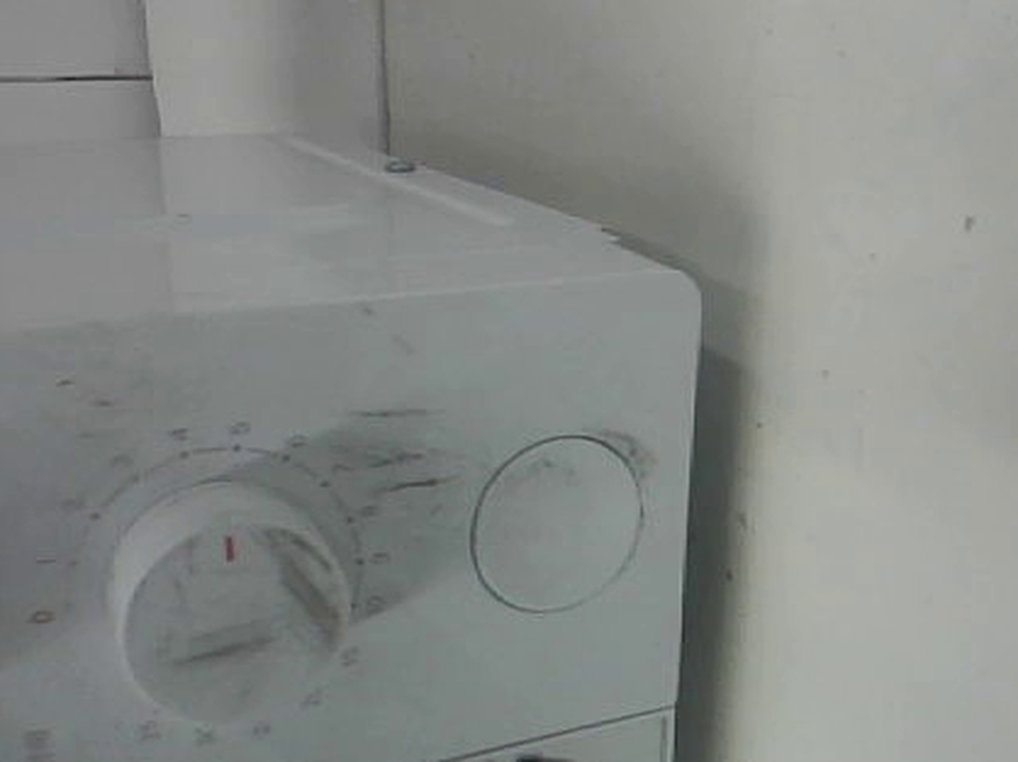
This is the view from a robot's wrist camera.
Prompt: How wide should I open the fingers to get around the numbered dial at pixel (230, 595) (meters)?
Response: 0.035 m

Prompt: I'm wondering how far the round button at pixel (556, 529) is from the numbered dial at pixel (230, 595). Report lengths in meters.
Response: 0.067 m

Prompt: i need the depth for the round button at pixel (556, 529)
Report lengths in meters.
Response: 0.231 m

